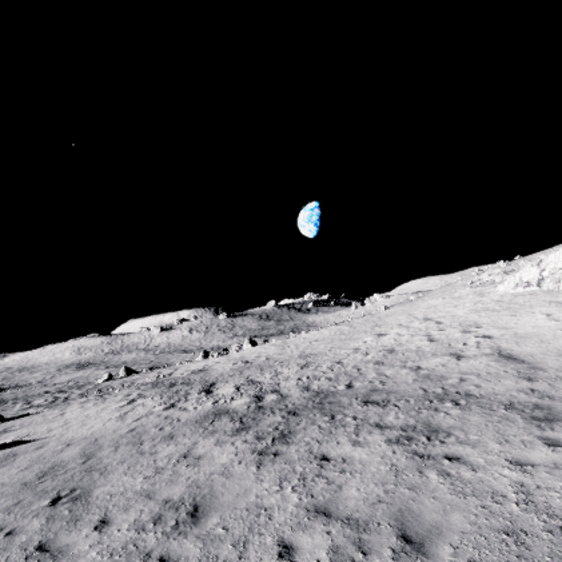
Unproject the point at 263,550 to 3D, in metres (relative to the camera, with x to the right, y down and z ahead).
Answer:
(-0.28, 4.37, 6.74)

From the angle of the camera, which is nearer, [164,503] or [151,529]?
[151,529]

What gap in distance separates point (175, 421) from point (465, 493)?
36.8 ft

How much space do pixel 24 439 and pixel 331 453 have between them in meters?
14.1

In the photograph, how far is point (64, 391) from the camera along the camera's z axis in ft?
152

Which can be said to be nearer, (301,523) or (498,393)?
(301,523)

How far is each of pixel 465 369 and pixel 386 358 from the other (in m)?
5.09

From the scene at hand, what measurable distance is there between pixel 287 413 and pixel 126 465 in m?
5.10

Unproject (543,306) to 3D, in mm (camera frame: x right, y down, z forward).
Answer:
(12766, 1320, 20501)

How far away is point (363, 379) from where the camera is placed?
16563 millimetres

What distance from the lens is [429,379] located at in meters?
14.5

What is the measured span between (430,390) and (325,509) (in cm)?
695

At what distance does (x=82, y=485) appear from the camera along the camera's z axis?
10808 millimetres

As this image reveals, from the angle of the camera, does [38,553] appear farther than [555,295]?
No

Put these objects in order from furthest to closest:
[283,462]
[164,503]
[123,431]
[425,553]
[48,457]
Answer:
[123,431], [48,457], [283,462], [164,503], [425,553]

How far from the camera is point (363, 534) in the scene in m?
6.71

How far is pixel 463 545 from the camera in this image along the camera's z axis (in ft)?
20.0

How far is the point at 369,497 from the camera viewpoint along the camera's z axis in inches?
307

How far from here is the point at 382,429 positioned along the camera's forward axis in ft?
36.0

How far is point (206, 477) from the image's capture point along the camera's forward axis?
987 centimetres

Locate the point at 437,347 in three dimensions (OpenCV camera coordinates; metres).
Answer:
(7.09, 3.11, 19.18)

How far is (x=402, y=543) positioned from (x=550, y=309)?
17343 mm

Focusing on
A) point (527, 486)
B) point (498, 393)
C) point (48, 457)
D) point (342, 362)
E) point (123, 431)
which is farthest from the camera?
point (342, 362)
